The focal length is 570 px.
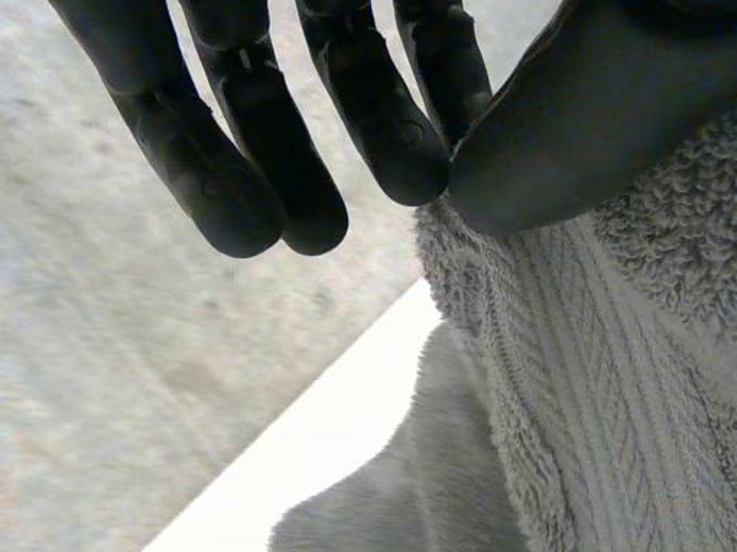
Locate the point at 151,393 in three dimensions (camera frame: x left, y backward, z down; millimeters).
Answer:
(226, -610, 123)

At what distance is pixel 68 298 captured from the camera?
581 mm

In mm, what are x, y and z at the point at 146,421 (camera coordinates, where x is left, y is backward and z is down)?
(229, -604, 150)

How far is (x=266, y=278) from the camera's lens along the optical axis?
27.14 inches

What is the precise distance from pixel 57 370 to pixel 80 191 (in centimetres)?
18.1

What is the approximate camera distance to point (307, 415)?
0.635 m

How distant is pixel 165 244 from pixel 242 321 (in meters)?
0.120

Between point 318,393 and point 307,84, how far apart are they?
15.78 inches

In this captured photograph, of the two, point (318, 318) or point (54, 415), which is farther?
point (318, 318)

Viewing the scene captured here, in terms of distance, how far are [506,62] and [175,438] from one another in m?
0.884

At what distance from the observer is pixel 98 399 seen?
58.4 cm

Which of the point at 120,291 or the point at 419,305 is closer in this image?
the point at 120,291

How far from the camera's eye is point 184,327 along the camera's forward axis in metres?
0.634

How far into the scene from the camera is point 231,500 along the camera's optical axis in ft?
1.856

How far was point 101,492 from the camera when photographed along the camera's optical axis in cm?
57.6

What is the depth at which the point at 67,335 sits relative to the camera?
0.576 meters

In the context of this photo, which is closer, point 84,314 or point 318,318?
point 84,314

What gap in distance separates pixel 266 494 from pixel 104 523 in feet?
0.568

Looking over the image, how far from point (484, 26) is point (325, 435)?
84.4cm

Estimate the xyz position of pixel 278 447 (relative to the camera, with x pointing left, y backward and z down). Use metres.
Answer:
(0.094, -0.610, 0.180)

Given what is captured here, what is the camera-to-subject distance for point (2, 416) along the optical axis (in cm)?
54.2
